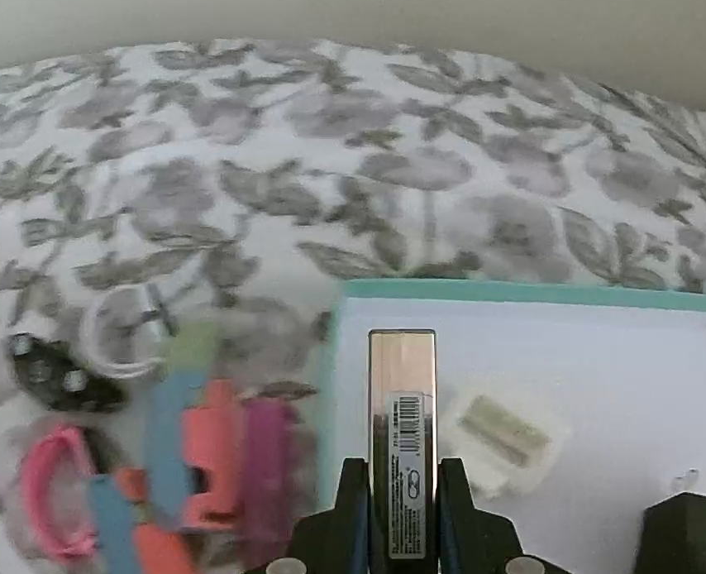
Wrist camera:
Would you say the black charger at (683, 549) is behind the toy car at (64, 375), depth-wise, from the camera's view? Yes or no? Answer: no
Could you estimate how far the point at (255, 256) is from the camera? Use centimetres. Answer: 27.7 centimetres
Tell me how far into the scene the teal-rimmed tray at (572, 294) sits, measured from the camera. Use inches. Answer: 9.3 inches
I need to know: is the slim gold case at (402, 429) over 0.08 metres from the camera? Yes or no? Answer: yes
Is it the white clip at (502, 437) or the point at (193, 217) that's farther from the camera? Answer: the point at (193, 217)
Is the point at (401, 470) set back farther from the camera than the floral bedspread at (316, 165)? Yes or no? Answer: no
